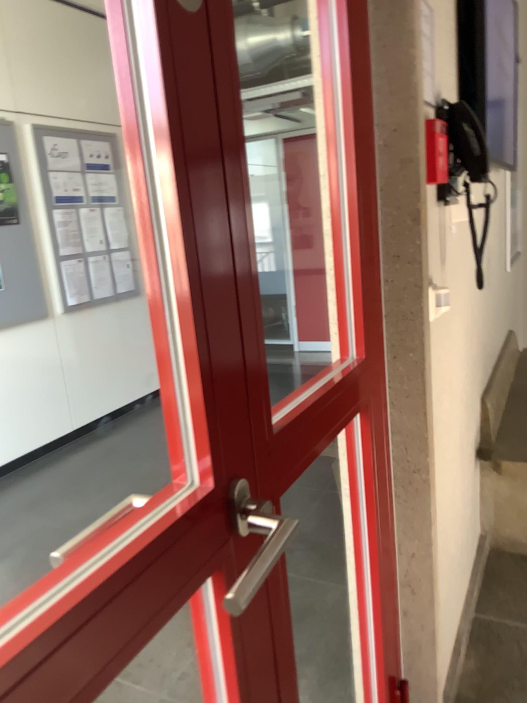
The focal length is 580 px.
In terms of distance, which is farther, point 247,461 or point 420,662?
point 420,662

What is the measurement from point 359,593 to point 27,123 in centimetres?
348

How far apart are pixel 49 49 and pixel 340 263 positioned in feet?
11.7

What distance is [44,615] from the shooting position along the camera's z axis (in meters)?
0.44

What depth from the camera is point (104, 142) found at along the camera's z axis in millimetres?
4234

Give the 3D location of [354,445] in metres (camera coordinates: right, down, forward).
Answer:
(0.18, 0.19, 1.16)

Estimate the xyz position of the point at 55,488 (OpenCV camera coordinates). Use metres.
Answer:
(-1.18, 0.78, 3.28)

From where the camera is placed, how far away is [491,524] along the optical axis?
92.0 inches

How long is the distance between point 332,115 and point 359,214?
18cm

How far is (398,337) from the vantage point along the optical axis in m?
1.23

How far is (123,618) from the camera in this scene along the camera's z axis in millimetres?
504

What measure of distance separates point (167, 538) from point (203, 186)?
360mm

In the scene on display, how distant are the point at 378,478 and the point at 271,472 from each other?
54cm

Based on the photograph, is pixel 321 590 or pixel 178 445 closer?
pixel 178 445

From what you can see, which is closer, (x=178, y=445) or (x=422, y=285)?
(x=178, y=445)

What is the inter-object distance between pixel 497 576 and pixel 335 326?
5.02ft

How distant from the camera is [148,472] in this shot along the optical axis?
11.4ft

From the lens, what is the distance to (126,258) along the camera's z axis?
4.56 m

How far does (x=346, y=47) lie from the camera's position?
103 centimetres

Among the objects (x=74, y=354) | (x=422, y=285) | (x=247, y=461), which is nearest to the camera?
(x=247, y=461)

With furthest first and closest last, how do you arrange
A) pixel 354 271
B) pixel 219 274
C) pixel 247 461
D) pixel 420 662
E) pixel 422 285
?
pixel 420 662, pixel 422 285, pixel 354 271, pixel 247 461, pixel 219 274

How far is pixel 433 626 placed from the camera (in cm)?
142

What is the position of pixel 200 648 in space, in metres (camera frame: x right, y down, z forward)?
(-0.08, 0.37, 0.73)
